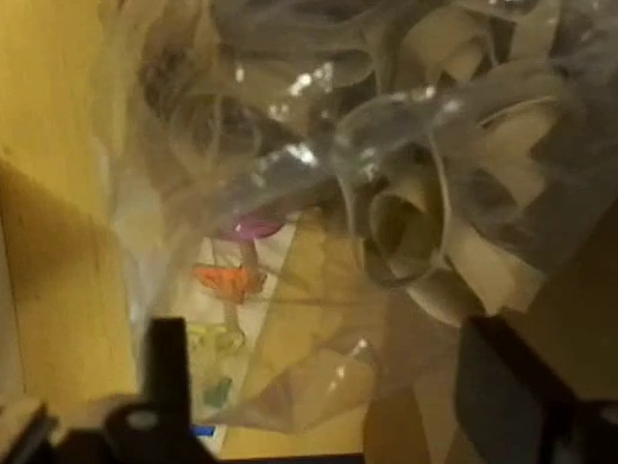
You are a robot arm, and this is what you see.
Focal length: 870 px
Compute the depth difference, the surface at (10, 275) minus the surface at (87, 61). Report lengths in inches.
2.7
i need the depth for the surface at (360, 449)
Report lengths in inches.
22.9
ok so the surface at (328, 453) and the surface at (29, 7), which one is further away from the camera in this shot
surface at (328, 453)
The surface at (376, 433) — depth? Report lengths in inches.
20.8
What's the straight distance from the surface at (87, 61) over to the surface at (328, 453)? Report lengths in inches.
12.5
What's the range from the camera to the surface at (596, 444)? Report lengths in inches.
4.5
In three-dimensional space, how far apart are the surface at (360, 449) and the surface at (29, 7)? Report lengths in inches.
14.0
